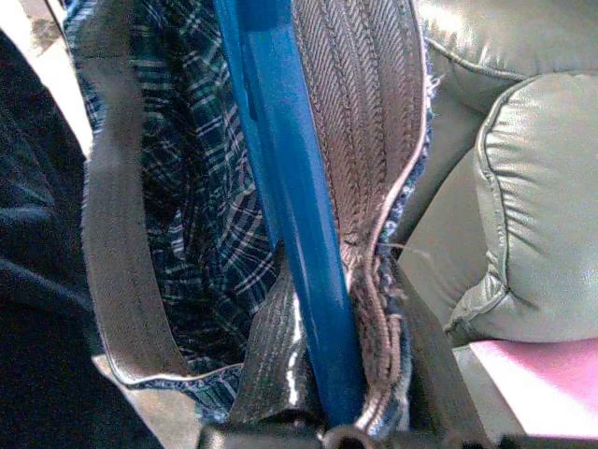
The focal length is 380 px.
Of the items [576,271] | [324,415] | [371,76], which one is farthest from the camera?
[576,271]

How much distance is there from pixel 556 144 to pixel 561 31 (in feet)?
0.52

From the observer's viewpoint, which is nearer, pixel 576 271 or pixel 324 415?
pixel 324 415

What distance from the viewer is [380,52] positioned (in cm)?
8.7

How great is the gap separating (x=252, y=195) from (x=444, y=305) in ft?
1.28

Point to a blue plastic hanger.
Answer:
(291, 225)

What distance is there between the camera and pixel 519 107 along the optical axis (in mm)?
361

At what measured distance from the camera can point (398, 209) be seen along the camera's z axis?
72mm

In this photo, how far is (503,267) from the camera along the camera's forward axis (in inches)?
13.43

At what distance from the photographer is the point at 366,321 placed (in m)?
0.06

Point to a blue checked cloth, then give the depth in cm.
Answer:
(201,215), 17.8 cm

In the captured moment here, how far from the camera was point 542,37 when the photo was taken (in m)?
0.40

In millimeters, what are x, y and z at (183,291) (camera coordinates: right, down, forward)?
(-53, 32, 173)

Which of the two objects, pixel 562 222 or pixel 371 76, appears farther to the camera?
pixel 562 222

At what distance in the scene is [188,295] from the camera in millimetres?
173

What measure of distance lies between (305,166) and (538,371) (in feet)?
1.23

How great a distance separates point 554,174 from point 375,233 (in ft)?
1.08

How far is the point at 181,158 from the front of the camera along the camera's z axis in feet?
0.58

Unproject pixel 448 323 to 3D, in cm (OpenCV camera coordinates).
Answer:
(17.3, 11.9, 44.3)
